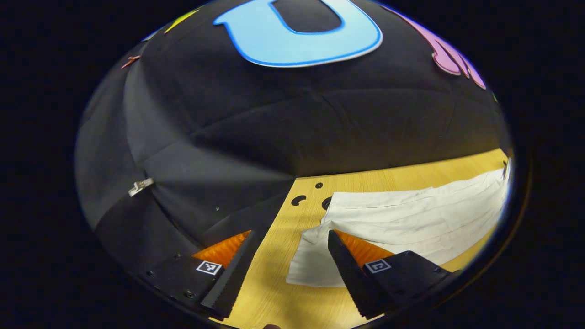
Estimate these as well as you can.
Along the viewing direction, how far away is the surface at (208, 181)?
43.0 centimeters

Identify the one closer to the camera: the wooden table at pixel (383, 176) or the surface at (284, 75).
the surface at (284, 75)

how far is the wooden table at pixel (383, 176) from the surface at (361, 118) in real life
20.8 centimeters

Which is closer: the surface at (364, 172), the surface at (210, 262)?
the surface at (210, 262)

Is the surface at (227, 242) nearer to the camera than the surface at (283, 271), or the other way round?
the surface at (227, 242)

